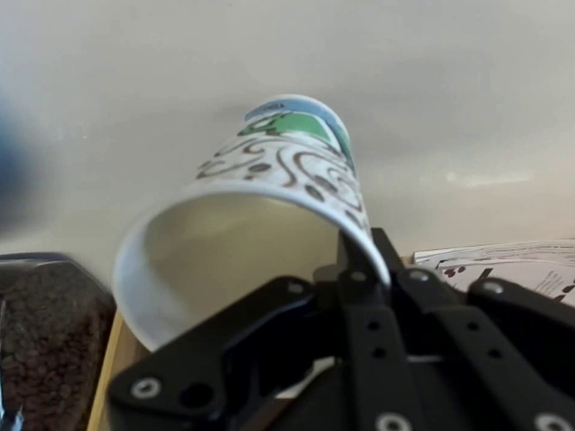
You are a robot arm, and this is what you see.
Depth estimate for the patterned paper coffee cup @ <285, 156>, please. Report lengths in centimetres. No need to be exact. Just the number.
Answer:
14
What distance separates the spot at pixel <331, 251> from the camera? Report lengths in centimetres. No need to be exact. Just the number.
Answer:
19
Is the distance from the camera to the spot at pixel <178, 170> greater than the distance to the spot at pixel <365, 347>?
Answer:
yes
